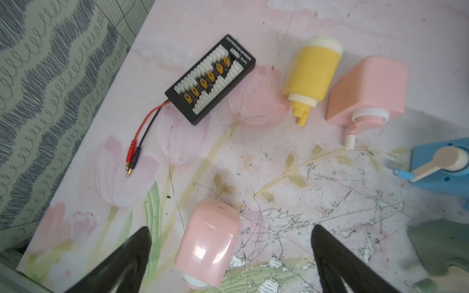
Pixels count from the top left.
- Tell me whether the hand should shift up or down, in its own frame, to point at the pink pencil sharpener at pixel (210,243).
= down
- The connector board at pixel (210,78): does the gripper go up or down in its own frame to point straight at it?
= up
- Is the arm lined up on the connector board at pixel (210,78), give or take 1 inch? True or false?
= false
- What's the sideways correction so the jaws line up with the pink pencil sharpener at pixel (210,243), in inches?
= 0.8 to the left
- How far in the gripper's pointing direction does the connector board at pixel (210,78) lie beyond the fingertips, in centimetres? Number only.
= 21.5
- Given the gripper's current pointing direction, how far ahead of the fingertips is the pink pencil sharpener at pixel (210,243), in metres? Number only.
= 0.042
